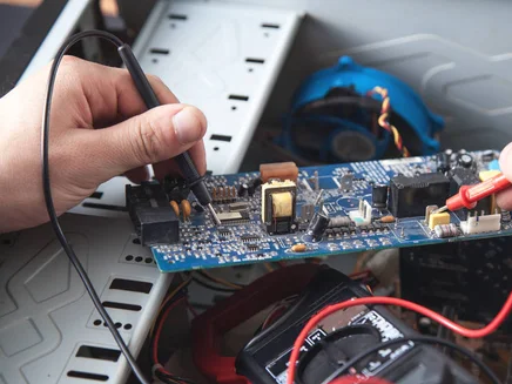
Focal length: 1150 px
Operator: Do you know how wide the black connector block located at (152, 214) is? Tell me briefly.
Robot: Somewhere near 2.0 cm.
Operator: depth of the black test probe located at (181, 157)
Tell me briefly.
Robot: Maybe 57.4 cm.
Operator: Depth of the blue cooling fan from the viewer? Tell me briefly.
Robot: Estimated at 70.9 cm.
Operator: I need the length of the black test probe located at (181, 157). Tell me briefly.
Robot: around 10.1 cm
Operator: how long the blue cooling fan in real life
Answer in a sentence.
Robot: It measures roughly 9.5 cm.
